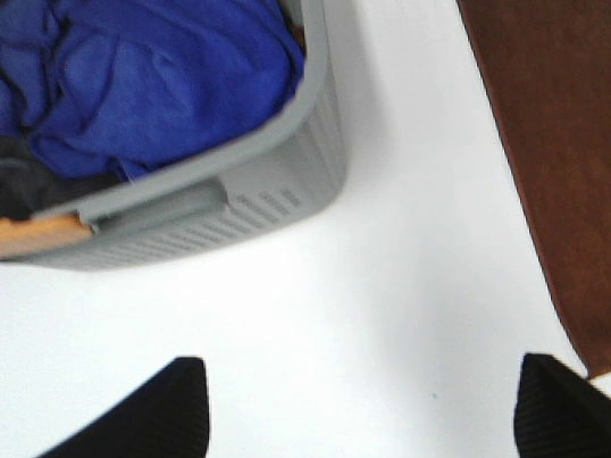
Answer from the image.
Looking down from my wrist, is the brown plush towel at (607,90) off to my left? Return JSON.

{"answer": false}

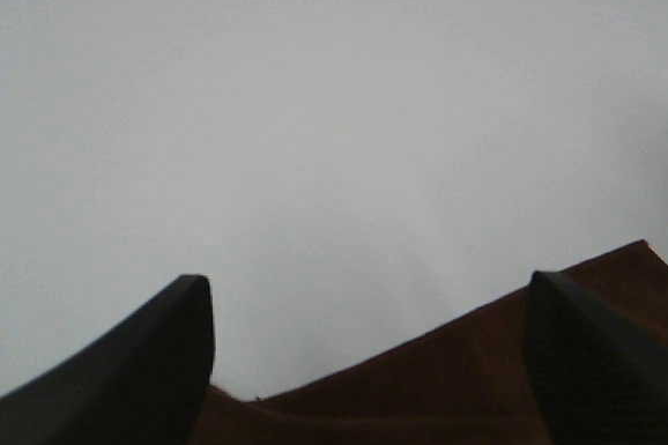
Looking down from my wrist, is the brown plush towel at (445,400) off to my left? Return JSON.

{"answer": false}

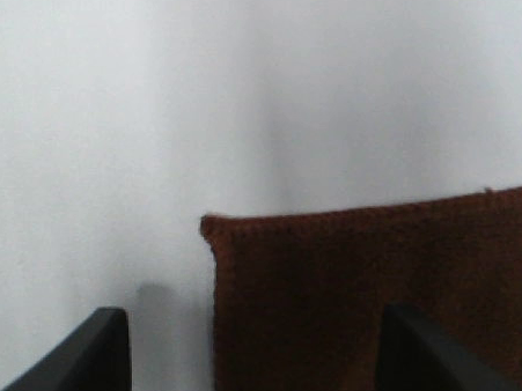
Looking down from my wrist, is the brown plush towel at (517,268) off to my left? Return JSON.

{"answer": false}

